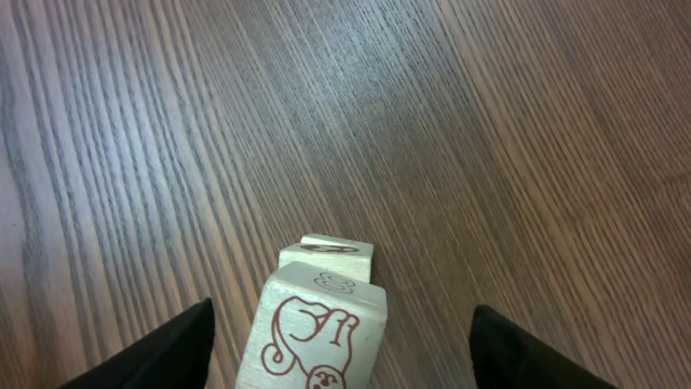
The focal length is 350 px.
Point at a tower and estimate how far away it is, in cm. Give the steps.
Position in the image: (319, 323)
Edge pixels: (259, 305), (382, 335)
Apparent span = √((382 - 259)² + (335 - 305)²) = 127 px
Real span ≈ 3.0 cm
Distance from the camera = focal length × real span / apparent span = 350 × 3.0 / 127 = 8.3 cm
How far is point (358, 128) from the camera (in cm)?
17.6
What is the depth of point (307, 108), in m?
0.18
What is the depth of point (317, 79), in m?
0.18
